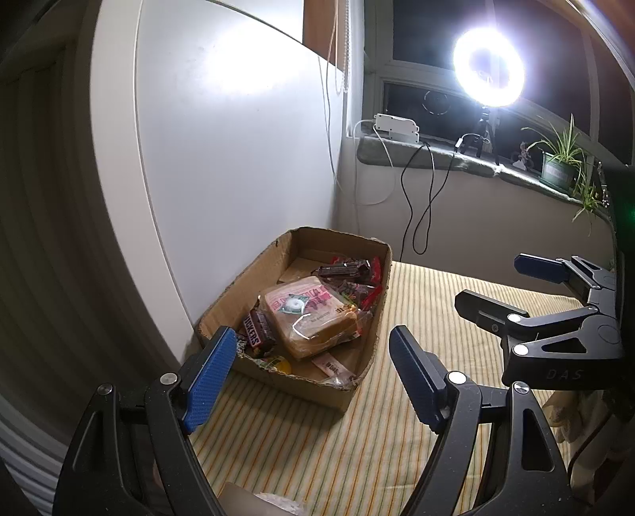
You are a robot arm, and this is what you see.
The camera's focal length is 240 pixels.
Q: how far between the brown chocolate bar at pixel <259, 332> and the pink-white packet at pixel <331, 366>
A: Looks like 8.7 centimetres.
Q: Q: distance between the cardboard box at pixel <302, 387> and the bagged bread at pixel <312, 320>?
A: I'd say 7.7 centimetres.
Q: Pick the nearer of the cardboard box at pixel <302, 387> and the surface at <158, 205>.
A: That's the surface at <158, 205>.
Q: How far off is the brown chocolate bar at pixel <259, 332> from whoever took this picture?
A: The camera is 25.5 centimetres from the brown chocolate bar at pixel <259, 332>.
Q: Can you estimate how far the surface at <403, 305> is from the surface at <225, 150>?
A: It comes to 31.4 centimetres.
